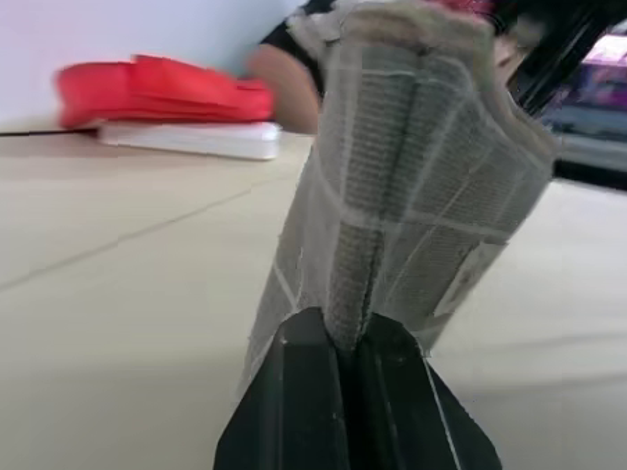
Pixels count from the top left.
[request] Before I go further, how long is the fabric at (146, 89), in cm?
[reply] close to 23.8 centimetres
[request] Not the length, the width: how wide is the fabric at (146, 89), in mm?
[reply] Maybe 65 millimetres.
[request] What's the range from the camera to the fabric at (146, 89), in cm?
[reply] Close to 56.6 centimetres.
